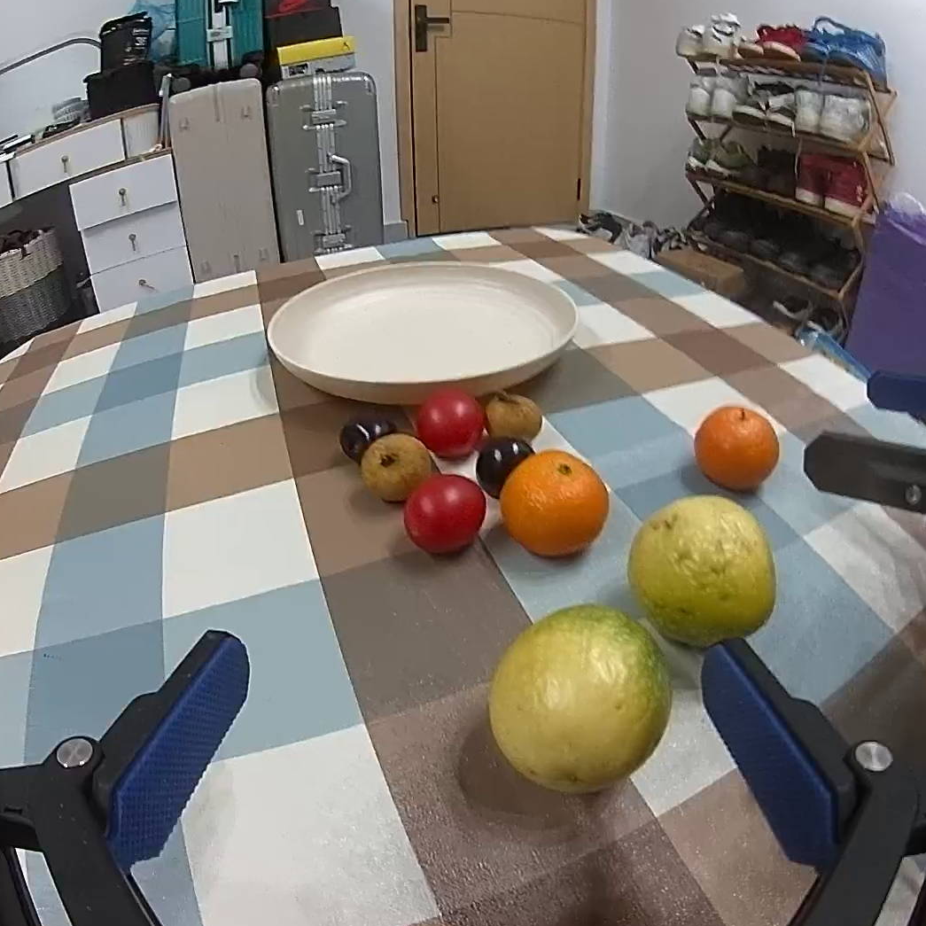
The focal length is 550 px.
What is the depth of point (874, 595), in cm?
22.3
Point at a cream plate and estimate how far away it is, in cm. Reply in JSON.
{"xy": [392, 334], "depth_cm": 43.4}
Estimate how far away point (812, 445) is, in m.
0.12
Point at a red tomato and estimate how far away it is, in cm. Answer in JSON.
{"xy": [447, 506], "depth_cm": 23.9}
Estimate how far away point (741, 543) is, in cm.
18.2
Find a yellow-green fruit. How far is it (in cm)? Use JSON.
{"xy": [579, 694], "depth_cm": 14.2}
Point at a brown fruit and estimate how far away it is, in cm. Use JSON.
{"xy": [398, 463], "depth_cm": 26.7}
